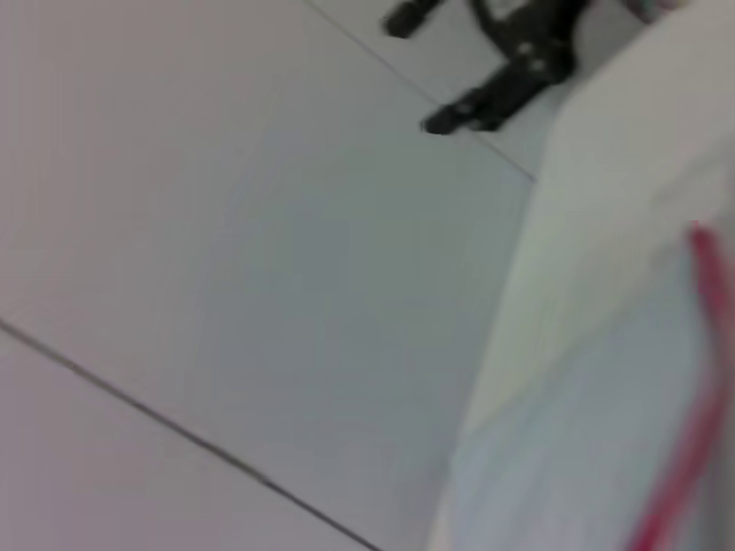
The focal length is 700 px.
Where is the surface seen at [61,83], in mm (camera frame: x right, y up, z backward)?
(-218, 143, -518)

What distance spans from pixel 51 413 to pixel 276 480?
0.15 m

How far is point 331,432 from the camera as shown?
20.05 inches

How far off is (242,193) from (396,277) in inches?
5.89

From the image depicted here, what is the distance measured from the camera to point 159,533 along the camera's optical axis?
0.42 metres

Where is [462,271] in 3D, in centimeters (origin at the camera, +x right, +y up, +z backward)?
(9.5, 0.7, -64.9)

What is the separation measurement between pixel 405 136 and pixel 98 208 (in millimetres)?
316

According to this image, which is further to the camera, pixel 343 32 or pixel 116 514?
pixel 343 32

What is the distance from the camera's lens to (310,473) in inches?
19.19

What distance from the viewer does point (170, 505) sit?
1.414ft

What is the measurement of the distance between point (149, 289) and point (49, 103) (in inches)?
6.09

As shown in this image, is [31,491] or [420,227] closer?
[31,491]

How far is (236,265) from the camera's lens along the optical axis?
0.53 m

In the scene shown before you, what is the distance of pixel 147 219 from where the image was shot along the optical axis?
50.0 centimetres

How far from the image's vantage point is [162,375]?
0.46 metres

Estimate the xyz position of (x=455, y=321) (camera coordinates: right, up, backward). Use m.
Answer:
(0.085, -0.039, -0.622)

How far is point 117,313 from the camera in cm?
46.0

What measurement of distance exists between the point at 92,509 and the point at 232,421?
0.10 metres

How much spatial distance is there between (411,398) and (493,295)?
0.15m

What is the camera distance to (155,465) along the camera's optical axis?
436mm

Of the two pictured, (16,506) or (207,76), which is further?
(207,76)
